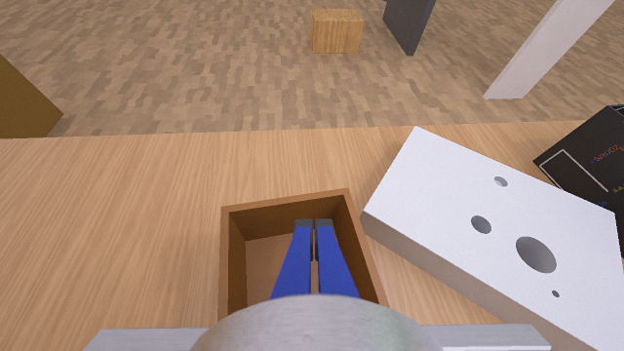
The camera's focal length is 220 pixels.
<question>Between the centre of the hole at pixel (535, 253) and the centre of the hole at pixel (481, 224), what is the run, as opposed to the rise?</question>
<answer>5 centimeters</answer>
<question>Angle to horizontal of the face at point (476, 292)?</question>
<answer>90 deg</answer>
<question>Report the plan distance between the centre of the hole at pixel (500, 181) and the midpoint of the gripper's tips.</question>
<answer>23 centimeters</answer>
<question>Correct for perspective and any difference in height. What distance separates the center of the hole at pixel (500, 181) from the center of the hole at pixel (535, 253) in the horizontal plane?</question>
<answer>8 centimeters</answer>
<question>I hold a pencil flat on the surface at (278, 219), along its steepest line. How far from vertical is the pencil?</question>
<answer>0 deg</answer>
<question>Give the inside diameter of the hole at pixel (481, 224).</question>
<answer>2 centimeters</answer>
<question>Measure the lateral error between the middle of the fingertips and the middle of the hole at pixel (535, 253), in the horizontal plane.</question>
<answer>20 centimeters</answer>
